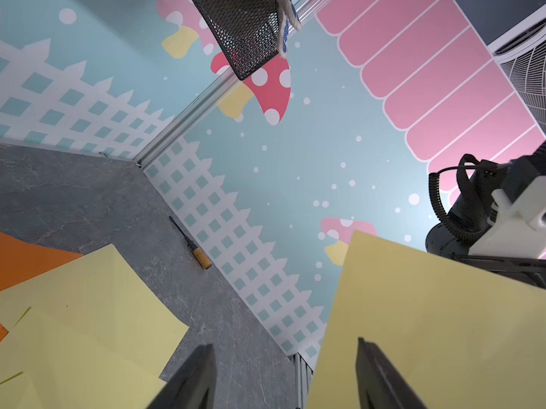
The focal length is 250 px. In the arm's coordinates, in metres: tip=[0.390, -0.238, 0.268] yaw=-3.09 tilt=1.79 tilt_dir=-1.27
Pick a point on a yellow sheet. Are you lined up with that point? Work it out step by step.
Yellow sheet: pixel (92, 293)
Spot straight below the gripper: below the picture
Gap right in the picture ≈ -0.110 m
Gap up in the picture ≈ 0.242 m
Picture right, in the arm's axes = (cos(yaw), sin(yaw)) = (cos(-3.09), sin(-3.09)) = (-0.999, -0.052)
Picture up, in the arm's axes = (-sin(yaw), cos(yaw)) = (0.052, -0.999)
Move = gap right × picture right + gap up × picture up = -0.110 × (-0.999, -0.052) + 0.242 × (0.052, -0.999) = (0.122, -0.236) m
New position = tip + move = (0.390, -0.238) + (0.122, -0.236) = (0.512, -0.474) m
Distance to move = √(0.122² + (-0.236)²) = 0.266 m
Lined up (within 0.02 m)? 0.266 ≥ 0.02, so no
